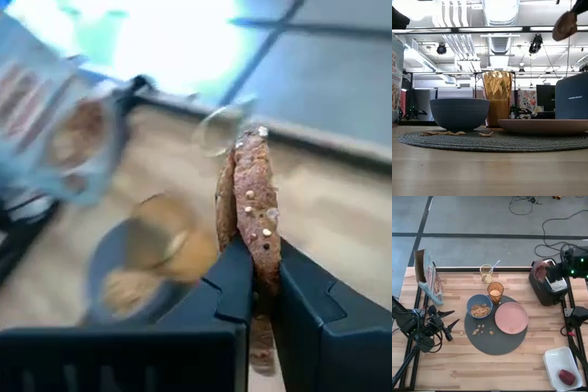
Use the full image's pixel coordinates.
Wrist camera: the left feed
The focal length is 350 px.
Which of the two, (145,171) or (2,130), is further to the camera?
(145,171)

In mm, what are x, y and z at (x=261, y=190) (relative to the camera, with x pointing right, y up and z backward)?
(19, 1, -99)

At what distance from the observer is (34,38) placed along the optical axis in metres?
0.607

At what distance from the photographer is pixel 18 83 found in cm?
60.0

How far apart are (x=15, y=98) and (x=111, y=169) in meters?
0.211

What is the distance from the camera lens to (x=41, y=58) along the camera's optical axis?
61.9cm

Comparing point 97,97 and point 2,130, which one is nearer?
point 2,130

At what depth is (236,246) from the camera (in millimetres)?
97

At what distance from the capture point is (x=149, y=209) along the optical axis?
0.424 metres

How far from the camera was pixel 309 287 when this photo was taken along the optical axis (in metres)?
0.071

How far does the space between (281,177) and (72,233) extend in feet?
1.390

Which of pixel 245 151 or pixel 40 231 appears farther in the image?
pixel 40 231

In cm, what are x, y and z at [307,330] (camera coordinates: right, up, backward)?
(2.1, -2.6, -6.6)

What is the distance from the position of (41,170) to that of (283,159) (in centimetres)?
41.6

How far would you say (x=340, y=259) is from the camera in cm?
42.7

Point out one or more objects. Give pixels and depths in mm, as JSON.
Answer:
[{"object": "toast slice", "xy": [255, 207], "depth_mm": 96}]

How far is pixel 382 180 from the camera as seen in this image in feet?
1.451

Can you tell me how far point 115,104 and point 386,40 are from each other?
4.776 feet
